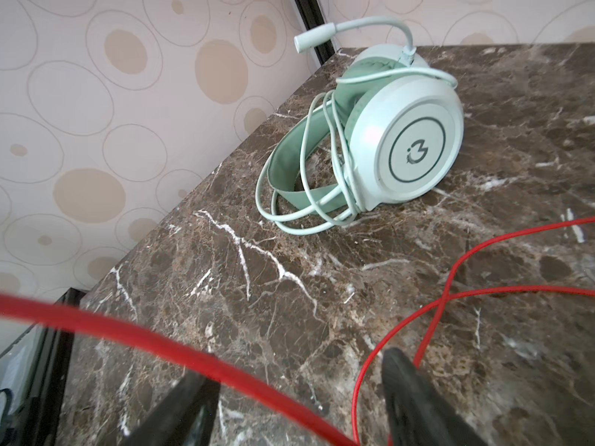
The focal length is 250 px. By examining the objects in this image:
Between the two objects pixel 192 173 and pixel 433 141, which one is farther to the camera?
pixel 192 173

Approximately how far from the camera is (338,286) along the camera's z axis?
23.3 cm

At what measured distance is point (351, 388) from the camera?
0.606 feet

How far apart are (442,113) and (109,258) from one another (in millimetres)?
644

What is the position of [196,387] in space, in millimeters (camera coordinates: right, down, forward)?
(-31, 47, 78)

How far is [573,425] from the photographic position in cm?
12.7

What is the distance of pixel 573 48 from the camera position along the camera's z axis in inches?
9.62

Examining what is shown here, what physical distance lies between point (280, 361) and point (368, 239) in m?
0.132

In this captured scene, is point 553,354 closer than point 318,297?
Yes

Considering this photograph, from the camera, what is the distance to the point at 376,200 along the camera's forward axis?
0.738 ft

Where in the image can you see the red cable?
(447, 285)

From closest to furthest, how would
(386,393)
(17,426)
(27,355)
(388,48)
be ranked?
(386,393) → (388,48) → (17,426) → (27,355)

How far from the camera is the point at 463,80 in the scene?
297 millimetres

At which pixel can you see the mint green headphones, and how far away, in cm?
[389, 142], 19.2 cm

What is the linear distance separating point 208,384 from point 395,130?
0.187 meters

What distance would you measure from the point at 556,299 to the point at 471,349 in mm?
59

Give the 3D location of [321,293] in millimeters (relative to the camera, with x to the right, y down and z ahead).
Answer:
(23, 62, 238)

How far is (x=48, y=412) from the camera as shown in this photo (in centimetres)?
34.7

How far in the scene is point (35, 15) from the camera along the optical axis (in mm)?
353
